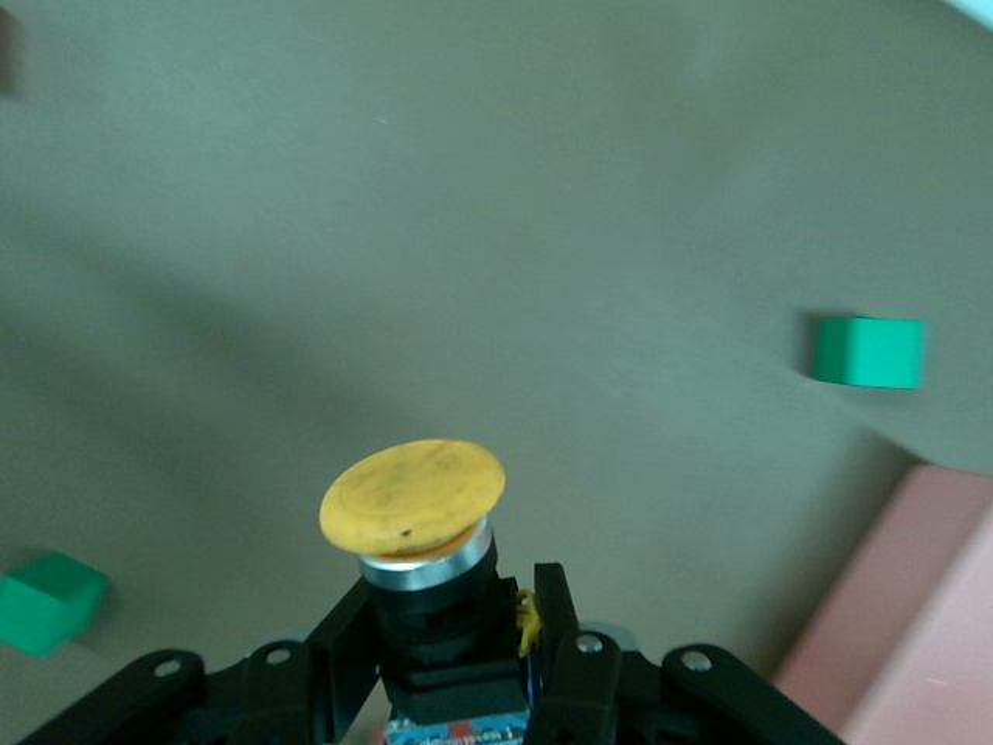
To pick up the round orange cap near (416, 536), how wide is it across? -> 4.0 centimeters
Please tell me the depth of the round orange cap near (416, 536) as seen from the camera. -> 11.9 centimeters
